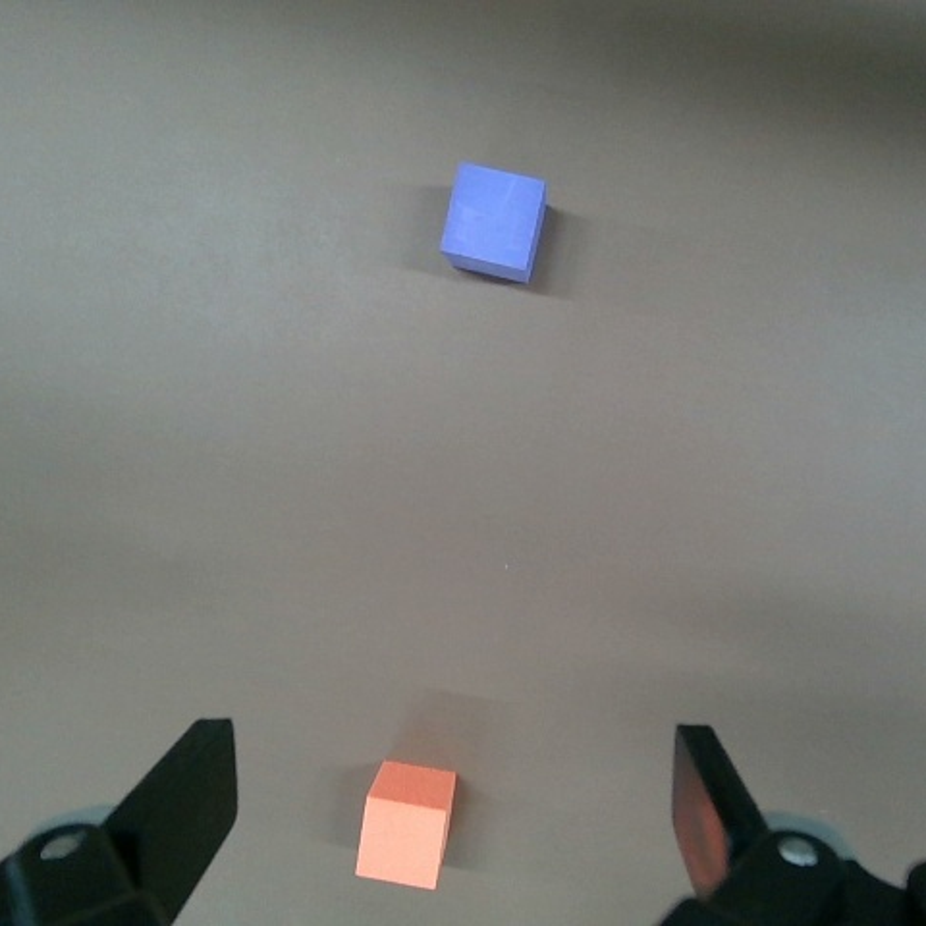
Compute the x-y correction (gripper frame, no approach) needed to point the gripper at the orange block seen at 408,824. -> 0.061 metres to the left and 0.246 metres down to line up with the orange block seen at 408,824.
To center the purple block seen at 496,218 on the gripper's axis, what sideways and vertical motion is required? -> The alignment correction needed for the purple block seen at 496,218 in the end effector's frame is 0.005 metres to the right and 0.184 metres up.
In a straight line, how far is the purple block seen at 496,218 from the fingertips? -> 0.399 metres in a straight line.
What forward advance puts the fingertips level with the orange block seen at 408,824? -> 0.355 metres ahead.
